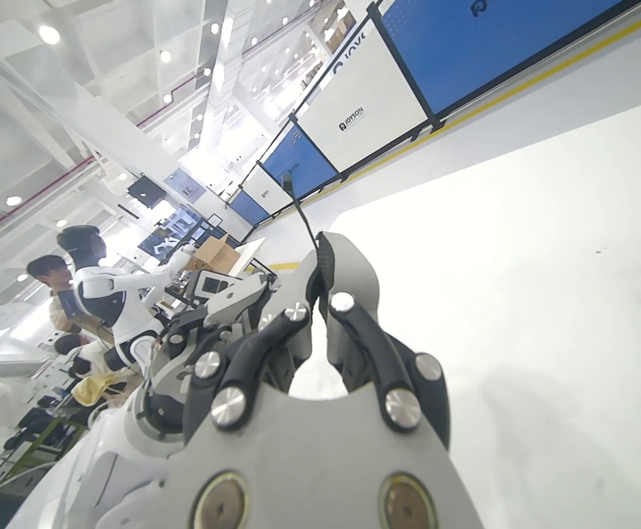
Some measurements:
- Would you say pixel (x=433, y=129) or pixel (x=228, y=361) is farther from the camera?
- pixel (x=433, y=129)
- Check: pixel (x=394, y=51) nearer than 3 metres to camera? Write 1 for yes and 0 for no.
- 1
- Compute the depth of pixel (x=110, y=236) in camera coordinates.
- about 4.36 metres
